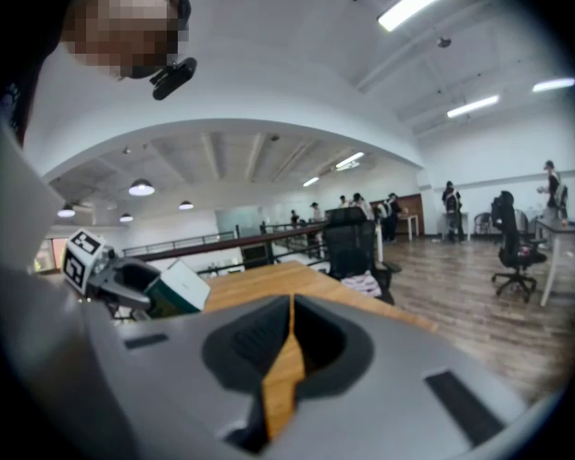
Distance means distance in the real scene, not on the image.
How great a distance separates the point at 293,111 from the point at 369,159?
4651 millimetres

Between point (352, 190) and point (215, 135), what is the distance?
5.383 meters

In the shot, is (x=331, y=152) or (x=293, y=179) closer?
(x=331, y=152)

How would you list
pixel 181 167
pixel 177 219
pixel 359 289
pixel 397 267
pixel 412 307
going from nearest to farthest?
pixel 397 267 < pixel 359 289 < pixel 412 307 < pixel 181 167 < pixel 177 219

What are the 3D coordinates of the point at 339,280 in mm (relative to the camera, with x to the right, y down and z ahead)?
(493, 489, 1242)

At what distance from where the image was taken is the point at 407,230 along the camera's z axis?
392.1cm

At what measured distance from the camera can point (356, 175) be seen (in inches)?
205.02

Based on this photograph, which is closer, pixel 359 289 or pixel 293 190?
pixel 359 289

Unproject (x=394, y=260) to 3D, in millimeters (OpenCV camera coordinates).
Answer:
(2277, 661, 2484)

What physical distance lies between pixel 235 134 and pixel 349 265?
13.823ft

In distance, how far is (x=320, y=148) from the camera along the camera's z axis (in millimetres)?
4281

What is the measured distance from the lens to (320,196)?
6809 mm

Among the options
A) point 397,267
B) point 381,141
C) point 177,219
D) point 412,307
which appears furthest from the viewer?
point 177,219

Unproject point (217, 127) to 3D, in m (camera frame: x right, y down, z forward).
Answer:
(-0.736, -1.059, 1.161)

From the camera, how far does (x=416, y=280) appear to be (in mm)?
1559

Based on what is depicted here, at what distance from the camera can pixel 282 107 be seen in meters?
1.287

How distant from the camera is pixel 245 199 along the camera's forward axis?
19.820 ft

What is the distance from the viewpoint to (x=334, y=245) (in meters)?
1.284

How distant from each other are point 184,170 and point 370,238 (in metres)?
6.234

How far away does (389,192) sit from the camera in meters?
4.256

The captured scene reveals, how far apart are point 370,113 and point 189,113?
2.947 metres

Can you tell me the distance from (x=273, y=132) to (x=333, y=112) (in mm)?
979

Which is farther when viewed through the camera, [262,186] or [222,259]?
[262,186]
